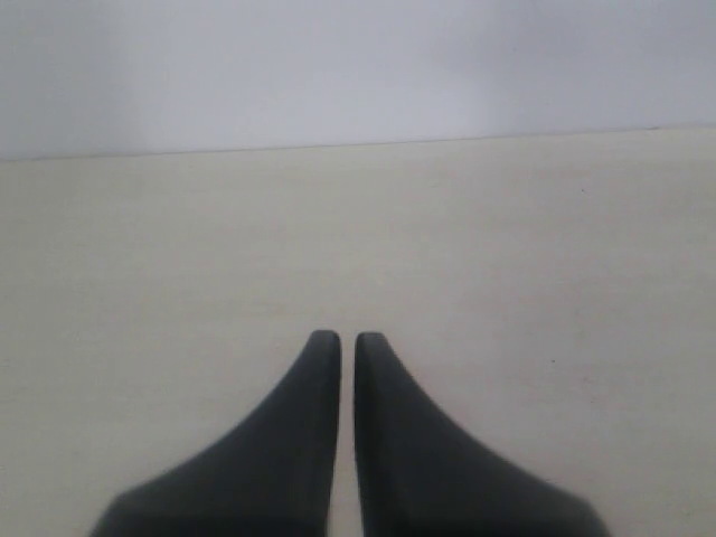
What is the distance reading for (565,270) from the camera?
1.370ft

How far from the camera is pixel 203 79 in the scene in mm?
565

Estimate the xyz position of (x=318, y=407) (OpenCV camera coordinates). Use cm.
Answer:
(-0.6, 2.5, 8.3)

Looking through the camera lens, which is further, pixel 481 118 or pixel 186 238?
pixel 481 118

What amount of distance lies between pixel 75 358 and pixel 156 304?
6.4cm

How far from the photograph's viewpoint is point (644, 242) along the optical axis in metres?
0.441

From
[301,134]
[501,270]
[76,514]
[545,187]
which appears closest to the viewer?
[76,514]

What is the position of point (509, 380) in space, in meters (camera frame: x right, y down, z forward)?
(0.094, 0.084, 0.338)

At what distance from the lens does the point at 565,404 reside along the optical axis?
0.323m

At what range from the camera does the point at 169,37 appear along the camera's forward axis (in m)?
0.540

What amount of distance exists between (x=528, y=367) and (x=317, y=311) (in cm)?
14.7

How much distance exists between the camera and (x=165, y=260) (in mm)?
456

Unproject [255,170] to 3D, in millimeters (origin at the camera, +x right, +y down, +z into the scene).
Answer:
(-105, -76, 579)

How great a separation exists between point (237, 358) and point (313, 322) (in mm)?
57

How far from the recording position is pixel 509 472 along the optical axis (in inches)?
2.60

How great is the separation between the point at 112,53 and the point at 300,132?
0.650 ft

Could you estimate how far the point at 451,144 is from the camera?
1.983 feet

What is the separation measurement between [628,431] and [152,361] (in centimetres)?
29.2

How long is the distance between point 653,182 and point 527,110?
146mm

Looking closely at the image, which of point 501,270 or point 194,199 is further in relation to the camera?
point 194,199

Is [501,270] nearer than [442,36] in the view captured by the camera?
Yes

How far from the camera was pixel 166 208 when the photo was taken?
52.3 centimetres

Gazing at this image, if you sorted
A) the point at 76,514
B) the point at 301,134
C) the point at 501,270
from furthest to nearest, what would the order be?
the point at 301,134, the point at 501,270, the point at 76,514
